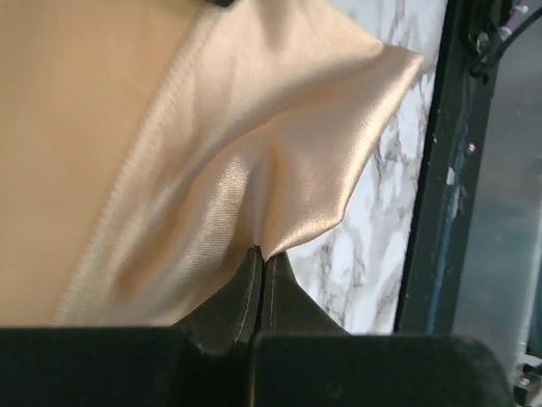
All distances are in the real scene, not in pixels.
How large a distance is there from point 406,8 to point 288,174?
0.215 m

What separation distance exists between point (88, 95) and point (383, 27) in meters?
0.204

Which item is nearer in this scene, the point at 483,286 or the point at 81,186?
the point at 81,186

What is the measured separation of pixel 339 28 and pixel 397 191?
6.20 inches

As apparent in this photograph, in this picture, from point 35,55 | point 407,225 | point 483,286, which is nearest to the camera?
point 35,55

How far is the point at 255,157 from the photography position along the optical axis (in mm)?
152

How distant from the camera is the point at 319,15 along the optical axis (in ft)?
0.591

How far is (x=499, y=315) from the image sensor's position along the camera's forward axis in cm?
58.4

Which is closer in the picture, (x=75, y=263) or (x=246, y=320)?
(x=246, y=320)

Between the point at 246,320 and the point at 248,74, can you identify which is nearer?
the point at 246,320

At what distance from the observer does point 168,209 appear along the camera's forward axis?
16.1 centimetres

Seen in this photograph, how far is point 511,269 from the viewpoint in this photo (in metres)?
0.600

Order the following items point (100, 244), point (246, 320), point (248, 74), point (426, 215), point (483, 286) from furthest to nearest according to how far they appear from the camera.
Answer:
point (483, 286)
point (426, 215)
point (248, 74)
point (100, 244)
point (246, 320)

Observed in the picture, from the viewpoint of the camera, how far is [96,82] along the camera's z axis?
139 millimetres

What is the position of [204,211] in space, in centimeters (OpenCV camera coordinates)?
(-2.4, 0.3, 15.0)

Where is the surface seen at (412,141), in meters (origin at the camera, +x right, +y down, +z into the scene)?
(0.112, -0.049, 0.317)

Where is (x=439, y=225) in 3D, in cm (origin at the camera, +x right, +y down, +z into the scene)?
(16.1, 2.1, 38.1)

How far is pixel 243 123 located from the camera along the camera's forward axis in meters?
0.175

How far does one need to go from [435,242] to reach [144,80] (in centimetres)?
31.3

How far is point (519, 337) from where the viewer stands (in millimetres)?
709

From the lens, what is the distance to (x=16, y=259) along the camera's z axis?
0.128m

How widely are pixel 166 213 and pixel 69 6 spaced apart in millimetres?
76

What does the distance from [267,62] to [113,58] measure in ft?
0.212
